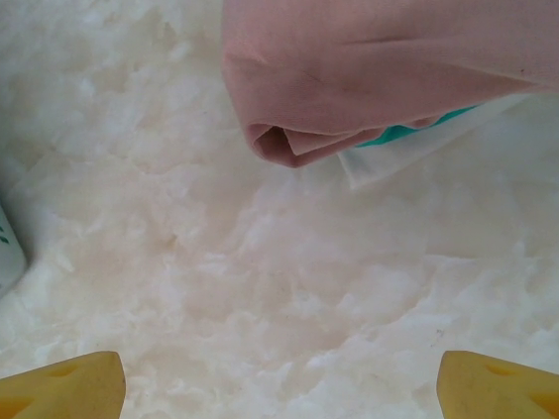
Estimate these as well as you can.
Q1. Which of the spot at pixel (265, 45) and the spot at pixel (405, 132) is at the front, depth-wise? Answer in a sentence.
A1. Pretty sure it's the spot at pixel (265, 45).

Q2. Which of the spot at pixel (358, 291) and the spot at pixel (228, 100) is at the front, depth-wise? Answer in a sentence.
A2. Pretty sure it's the spot at pixel (358, 291).

Q3. Which of the spot at pixel (372, 2) and the spot at pixel (185, 24) is at the front, depth-wise? Answer in a sentence.
A3. Pretty sure it's the spot at pixel (372, 2).

